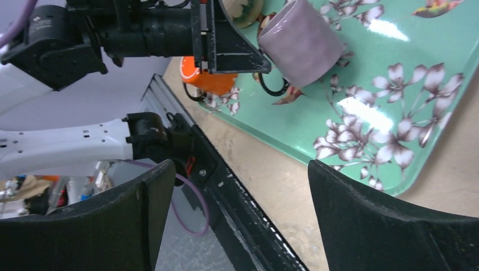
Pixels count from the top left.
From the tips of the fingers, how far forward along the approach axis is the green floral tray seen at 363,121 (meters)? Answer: approximately 0.143 meters
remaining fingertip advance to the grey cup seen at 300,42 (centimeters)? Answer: approximately 20.2 centimeters
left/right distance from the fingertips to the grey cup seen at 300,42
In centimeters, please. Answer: 7.1 centimeters right
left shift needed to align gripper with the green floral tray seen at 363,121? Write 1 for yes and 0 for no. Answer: 0
